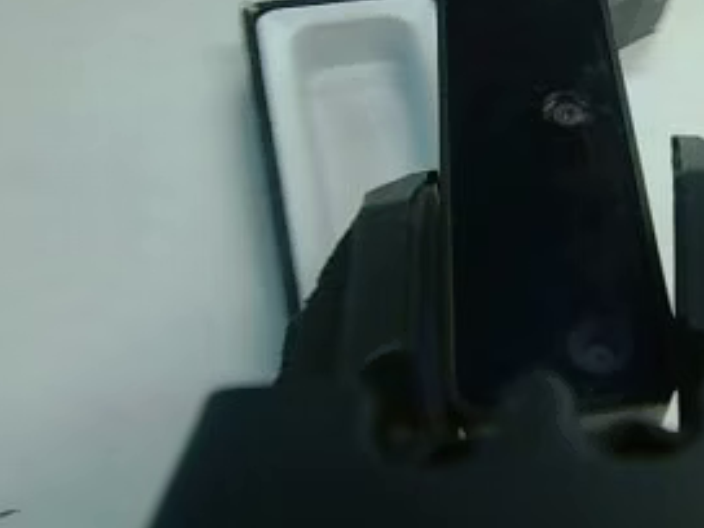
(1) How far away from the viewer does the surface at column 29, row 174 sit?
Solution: 20.4 cm
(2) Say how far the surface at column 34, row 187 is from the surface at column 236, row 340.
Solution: 6.1 cm
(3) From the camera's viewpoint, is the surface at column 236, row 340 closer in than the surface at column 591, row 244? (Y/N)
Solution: N
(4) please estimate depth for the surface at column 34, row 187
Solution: 20.3 cm
